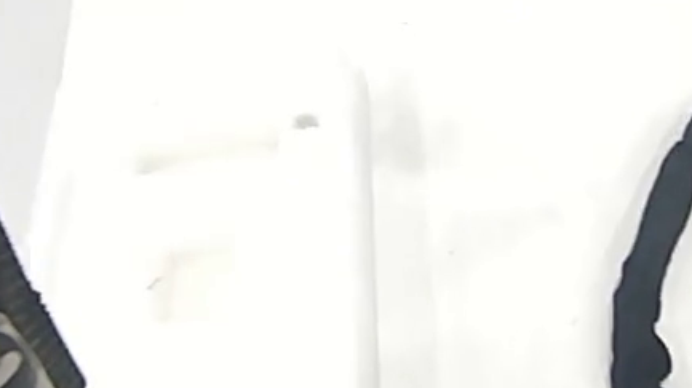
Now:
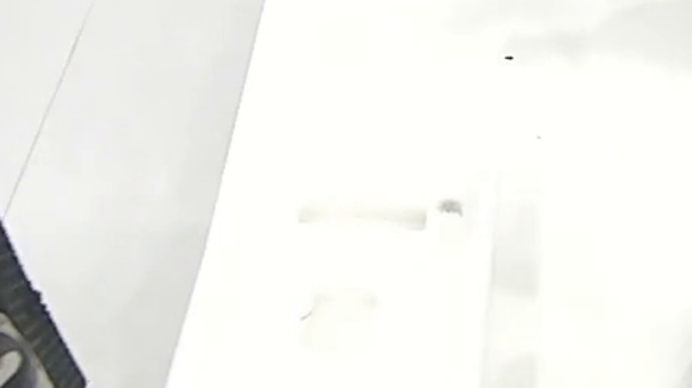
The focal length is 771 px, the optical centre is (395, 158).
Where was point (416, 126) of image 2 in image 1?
[268, 36]
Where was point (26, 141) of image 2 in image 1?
out of view
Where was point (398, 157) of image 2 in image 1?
[243, 73]
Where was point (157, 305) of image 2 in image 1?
hidden
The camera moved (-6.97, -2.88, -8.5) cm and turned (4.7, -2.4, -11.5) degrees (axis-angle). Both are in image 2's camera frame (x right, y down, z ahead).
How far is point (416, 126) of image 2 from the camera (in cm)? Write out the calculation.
Same point in image 1: (268, 36)
Lens distortion: small
Without the rotation = (268, 36) rotated by (-4.7, 2.4, 11.5) degrees = (322, 81)
Disparity in x = 322 - 416 = -94 px
Pixels from centre = 322 - 395 = -73 px
Depth = (focal length * move right - pixels from centre * move ahead) / disparity = (771 * (-6.97) - (-73) * (-8.5)) / (-94) = (-5373.87 - 620.5) / (-94) = -5994.37 / (-94) = 63.8 cm
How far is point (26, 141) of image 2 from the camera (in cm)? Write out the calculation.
Same point in image 1: out of view, so can't triangulate
Depth ≈ 148.1 cm
